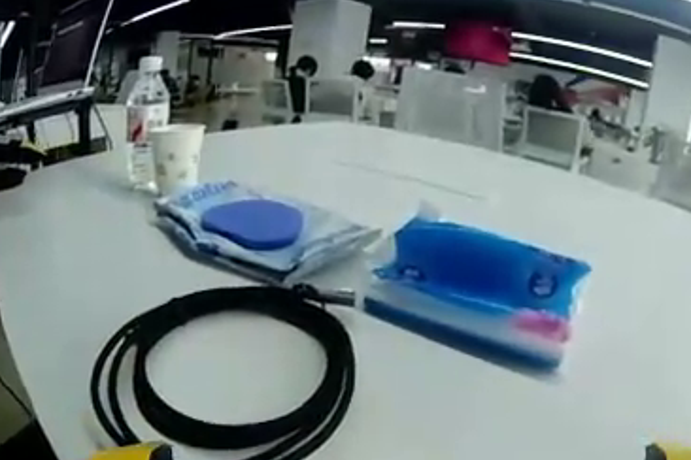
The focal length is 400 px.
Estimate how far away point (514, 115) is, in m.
2.63
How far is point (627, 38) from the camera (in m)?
4.13
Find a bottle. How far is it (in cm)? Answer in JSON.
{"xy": [148, 106], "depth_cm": 40.3}
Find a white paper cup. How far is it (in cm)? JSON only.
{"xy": [172, 142], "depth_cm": 39.2}
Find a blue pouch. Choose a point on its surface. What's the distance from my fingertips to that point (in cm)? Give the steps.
Where the fingertips would meet: at (436, 435), depth ~ 12.8 cm
Blue pouch: at (474, 289), depth ~ 25.5 cm
Forward = object depth - fingertip depth = 25.5 - 12.8 = 12.7 cm
Right of the fingertips ~ 3.5 cm
Down from the fingertips ~ -4.4 cm
Distance = sqrt(forward**2 + right**2 + down**2) = sqrt(12.7**2 + 3.5**2 + (-4.4)**2) = 13.9 cm
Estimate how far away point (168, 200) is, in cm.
34.9
